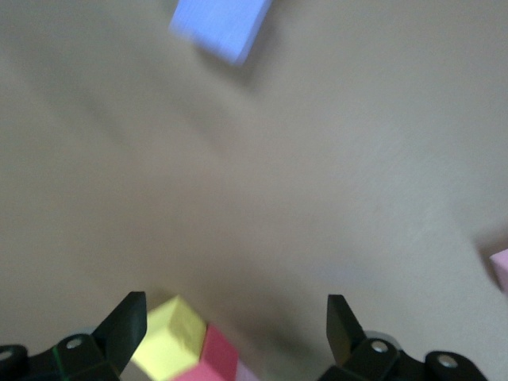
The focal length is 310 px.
Tell me whether the jaws would still fall short of the blue-looking block @ (223,27) once pushed 5 cm along their axis. Reply YES or NO. -> YES.
Where do I need to move, side to side and up and down, to be pointing at the yellow block @ (170,348) in centimetres? -> 8.8 cm left, 12.9 cm down.
How far is the yellow block @ (170,348) in front of your fingers, counting only the gripper's forward direction in centimetres? -> 17.2 cm.
Please give the horizontal and the vertical move that line up the jaws with the pink block @ (217,364). Use centimetres. -> 3.7 cm left, 16.1 cm down.
Give me the side offset to the blue-looking block @ (223,27), measured from the fingertips. Use centimetres. -> 1.5 cm left.
i need the depth for the pink block @ (217,364)
Use centimetres. -> 36.8 cm.
